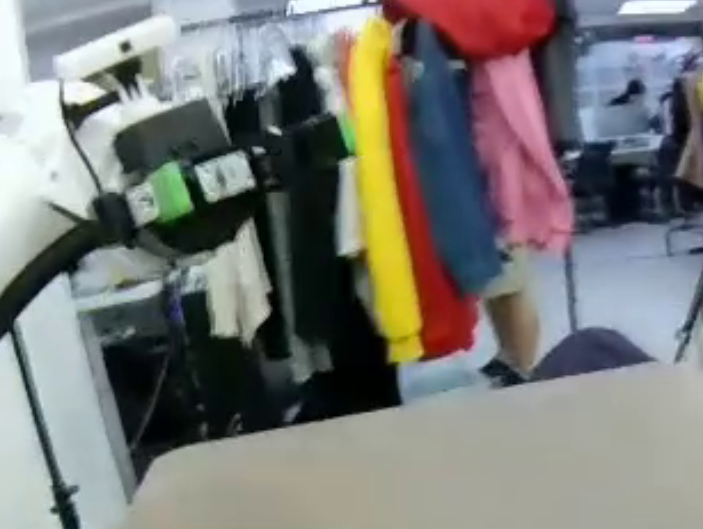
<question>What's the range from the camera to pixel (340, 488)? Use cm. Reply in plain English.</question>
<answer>It's 71 centimeters away.</answer>
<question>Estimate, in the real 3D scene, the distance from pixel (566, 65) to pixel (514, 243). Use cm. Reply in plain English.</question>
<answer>Around 46 centimeters.</answer>
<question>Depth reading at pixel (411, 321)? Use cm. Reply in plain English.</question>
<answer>Around 178 centimeters.</answer>
